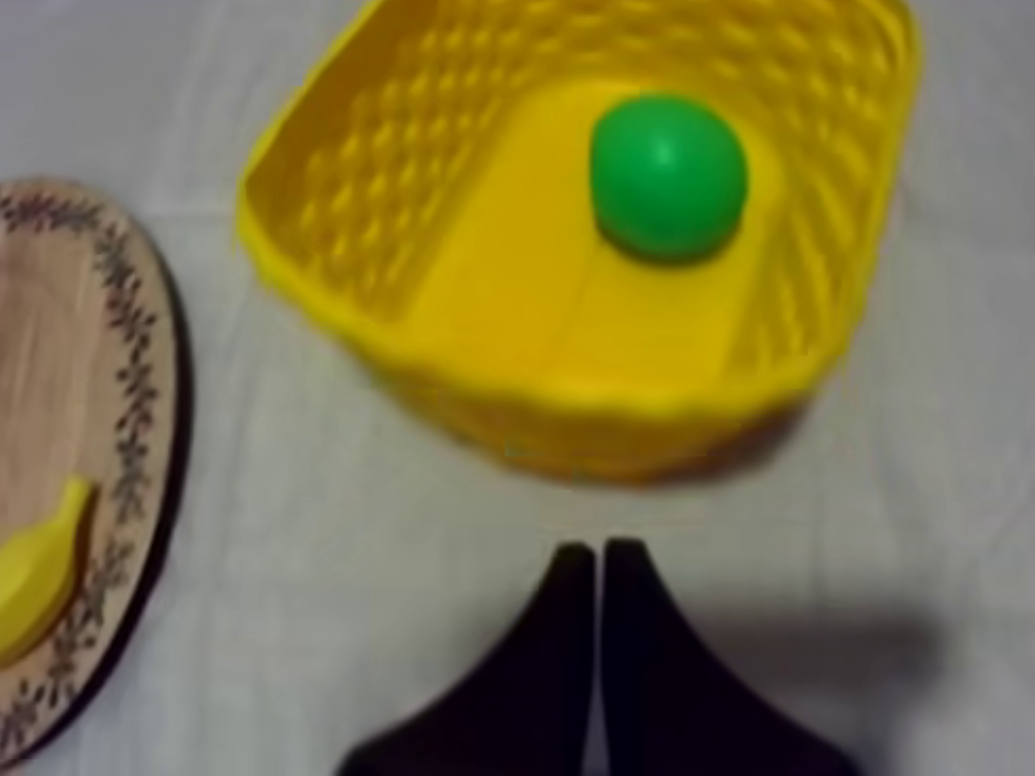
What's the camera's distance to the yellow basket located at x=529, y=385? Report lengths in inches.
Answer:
It's about 7.3 in away.
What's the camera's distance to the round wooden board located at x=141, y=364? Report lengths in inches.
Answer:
It's about 11.3 in away.
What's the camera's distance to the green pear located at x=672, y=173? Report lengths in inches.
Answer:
It's about 11.4 in away.
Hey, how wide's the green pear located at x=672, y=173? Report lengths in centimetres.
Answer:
About 5.9 cm, judging by the image.
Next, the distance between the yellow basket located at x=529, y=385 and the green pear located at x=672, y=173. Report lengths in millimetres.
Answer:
It comes to 135 mm.
